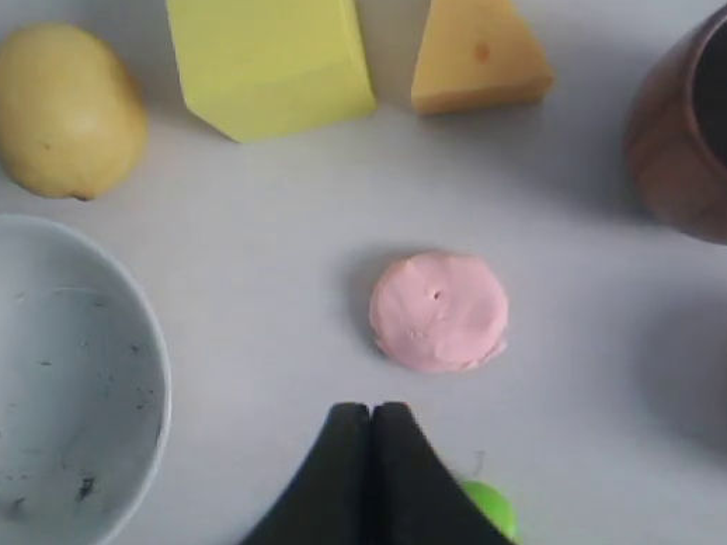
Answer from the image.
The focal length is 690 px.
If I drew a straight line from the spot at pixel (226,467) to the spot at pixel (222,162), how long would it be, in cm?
13 centimetres
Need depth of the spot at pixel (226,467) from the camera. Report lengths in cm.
29 centimetres
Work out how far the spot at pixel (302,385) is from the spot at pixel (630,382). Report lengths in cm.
13 centimetres
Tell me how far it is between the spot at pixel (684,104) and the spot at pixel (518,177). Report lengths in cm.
9 centimetres
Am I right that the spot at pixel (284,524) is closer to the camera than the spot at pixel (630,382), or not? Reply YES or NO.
YES
